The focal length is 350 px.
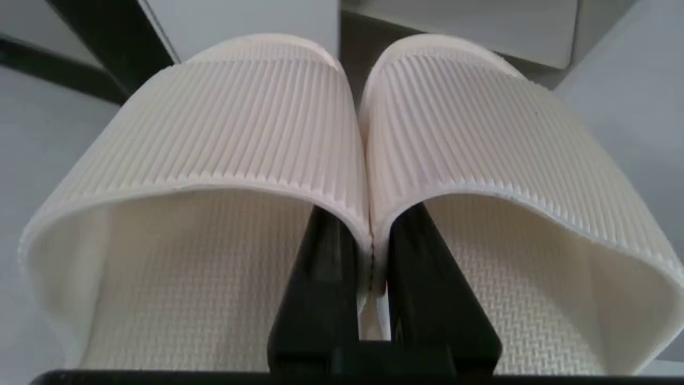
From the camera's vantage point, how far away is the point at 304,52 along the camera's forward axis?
160 millimetres

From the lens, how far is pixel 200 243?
149 millimetres

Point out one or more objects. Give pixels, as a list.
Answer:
- cream slippers [342, 160]
